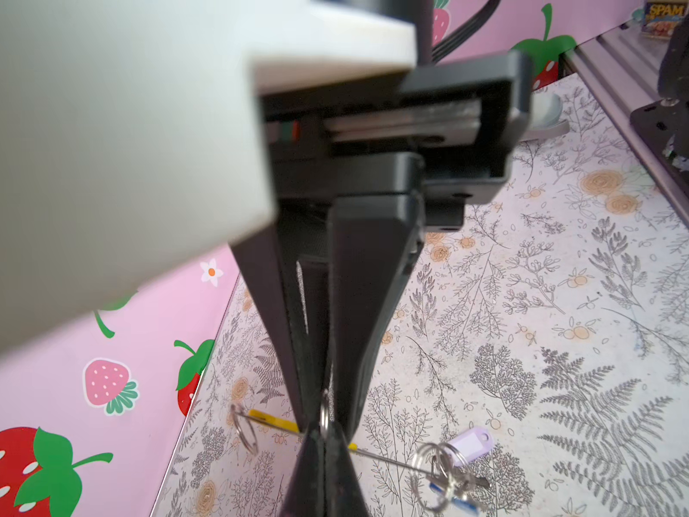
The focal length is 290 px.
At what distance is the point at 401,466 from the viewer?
30.9 centimetres

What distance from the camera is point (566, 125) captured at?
0.43 meters

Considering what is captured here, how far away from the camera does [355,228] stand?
0.07 meters

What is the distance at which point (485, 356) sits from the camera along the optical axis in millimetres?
336

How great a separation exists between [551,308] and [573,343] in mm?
40

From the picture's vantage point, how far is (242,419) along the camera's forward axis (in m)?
0.45

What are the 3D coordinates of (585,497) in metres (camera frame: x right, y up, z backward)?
(0.196, -0.182, -0.241)

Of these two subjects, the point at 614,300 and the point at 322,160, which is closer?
the point at 322,160

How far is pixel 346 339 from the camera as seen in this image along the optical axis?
8.3cm

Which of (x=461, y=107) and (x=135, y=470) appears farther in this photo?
(x=135, y=470)

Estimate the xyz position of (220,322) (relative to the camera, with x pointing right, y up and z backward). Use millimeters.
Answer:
(-297, -144, -661)

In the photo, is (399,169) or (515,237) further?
(515,237)

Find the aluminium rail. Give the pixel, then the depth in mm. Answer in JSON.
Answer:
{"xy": [603, 57], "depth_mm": 501}

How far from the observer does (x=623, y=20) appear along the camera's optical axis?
0.52 m

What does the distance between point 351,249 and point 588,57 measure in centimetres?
66.8

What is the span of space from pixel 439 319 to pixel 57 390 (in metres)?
0.57

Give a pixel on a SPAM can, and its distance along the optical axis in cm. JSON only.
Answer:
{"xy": [665, 16], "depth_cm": 45.1}

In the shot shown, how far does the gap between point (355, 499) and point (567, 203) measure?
448mm

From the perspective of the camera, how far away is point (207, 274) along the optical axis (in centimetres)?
65.9
